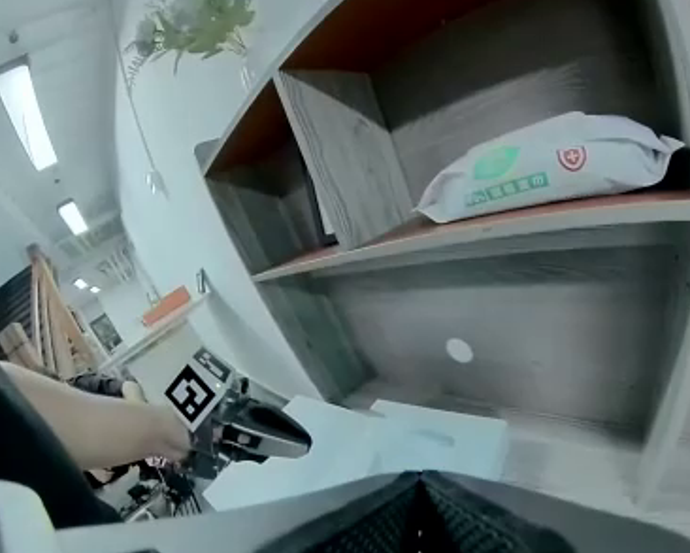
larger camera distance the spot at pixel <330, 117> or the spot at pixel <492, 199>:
the spot at pixel <330, 117>
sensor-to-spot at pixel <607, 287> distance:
22.4cm
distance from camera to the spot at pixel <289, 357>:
107.1cm
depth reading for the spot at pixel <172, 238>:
161.5cm
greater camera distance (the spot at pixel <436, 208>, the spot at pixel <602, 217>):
the spot at pixel <436, 208>
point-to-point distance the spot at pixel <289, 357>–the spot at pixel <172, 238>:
108.5cm
